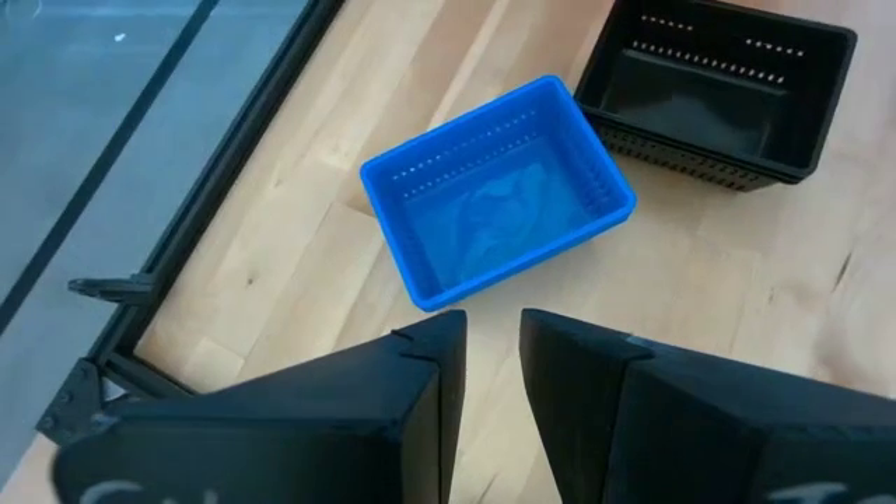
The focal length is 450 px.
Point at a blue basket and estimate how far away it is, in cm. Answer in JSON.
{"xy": [501, 188], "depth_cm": 36.8}
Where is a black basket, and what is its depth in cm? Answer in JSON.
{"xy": [707, 93], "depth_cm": 37.1}
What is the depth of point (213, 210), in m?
0.411
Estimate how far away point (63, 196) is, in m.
1.436
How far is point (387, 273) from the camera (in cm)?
37.2
